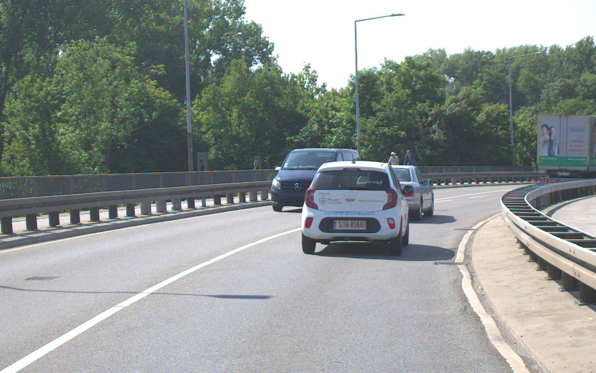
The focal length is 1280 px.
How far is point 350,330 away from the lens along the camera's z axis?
37.5 feet

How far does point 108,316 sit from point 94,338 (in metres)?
1.43

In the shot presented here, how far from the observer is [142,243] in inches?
872

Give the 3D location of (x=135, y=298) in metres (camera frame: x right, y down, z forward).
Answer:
(-1.73, 1.18, 13.60)

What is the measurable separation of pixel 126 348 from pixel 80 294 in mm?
4032

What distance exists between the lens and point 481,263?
18778mm

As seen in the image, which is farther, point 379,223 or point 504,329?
point 379,223

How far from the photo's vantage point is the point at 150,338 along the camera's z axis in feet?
35.3

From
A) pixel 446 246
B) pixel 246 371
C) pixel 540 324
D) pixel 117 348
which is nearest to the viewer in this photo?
pixel 246 371

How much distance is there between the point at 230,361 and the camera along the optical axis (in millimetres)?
9580

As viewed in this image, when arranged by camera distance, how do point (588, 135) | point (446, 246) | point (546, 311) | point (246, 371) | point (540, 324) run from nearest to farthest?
1. point (246, 371)
2. point (540, 324)
3. point (546, 311)
4. point (446, 246)
5. point (588, 135)

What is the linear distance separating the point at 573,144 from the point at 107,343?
5241 centimetres

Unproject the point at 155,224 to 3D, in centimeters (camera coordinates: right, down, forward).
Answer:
(-322, 84, 2893)

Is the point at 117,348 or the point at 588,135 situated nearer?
the point at 117,348

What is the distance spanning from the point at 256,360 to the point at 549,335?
8.32 feet

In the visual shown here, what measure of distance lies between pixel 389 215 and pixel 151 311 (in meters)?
7.58

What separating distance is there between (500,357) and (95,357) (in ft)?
10.1

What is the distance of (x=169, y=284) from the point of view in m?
15.1

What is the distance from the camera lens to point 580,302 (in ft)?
40.6

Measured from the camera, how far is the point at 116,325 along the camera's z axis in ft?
37.5

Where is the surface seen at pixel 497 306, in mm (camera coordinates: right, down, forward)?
(2044, 1217, 13120)

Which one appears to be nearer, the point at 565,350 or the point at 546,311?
the point at 565,350

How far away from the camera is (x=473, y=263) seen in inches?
742
